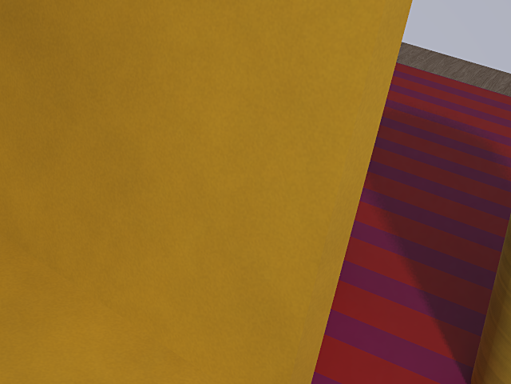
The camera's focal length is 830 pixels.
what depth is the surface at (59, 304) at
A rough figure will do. 21 cm.
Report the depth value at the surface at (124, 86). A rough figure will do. 19 cm.
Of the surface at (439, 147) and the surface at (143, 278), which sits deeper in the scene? The surface at (439, 147).
